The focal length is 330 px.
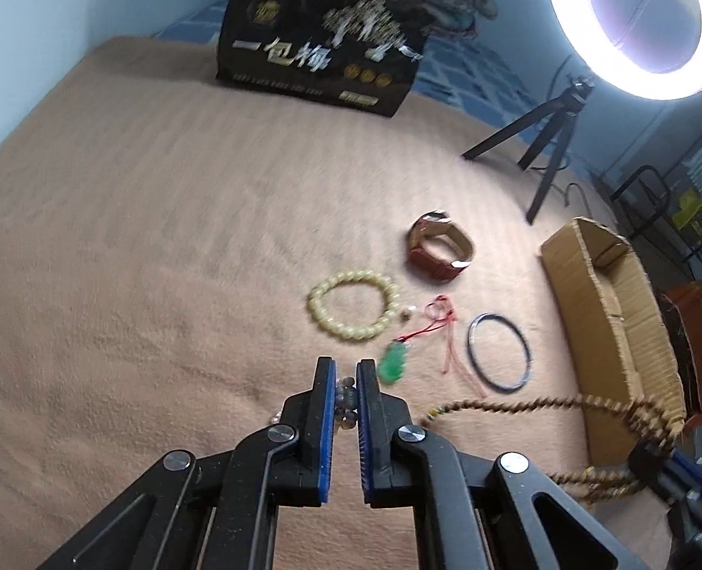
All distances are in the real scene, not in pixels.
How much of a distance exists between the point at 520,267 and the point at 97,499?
403 mm

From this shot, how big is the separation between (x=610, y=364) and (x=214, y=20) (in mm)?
853

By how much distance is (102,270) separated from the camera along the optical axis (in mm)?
181

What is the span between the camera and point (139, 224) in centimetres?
20.8

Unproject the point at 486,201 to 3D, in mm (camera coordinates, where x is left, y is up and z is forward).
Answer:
(-159, 98, 361)

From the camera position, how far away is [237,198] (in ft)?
0.814

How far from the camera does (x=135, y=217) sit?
20.9 cm

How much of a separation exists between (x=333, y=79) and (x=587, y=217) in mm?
465

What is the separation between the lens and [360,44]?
0.308 m

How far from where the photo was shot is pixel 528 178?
1.453ft

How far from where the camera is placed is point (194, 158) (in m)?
0.255

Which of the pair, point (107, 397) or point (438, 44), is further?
point (438, 44)

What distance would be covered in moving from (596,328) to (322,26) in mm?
416

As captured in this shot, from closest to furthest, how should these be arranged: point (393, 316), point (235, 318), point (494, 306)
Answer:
point (235, 318), point (393, 316), point (494, 306)

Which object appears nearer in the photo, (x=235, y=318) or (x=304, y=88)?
(x=235, y=318)

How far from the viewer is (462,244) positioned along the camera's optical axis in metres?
0.289

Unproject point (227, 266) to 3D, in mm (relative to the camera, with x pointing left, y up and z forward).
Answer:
(84, 13, 216)

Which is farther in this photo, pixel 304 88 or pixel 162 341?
pixel 304 88

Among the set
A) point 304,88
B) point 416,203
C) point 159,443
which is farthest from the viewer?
point 304,88

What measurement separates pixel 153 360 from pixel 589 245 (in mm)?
460

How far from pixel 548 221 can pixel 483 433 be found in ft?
1.056

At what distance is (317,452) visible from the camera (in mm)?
74

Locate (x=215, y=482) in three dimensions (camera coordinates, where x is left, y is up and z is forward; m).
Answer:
(0.032, -0.047, 0.064)
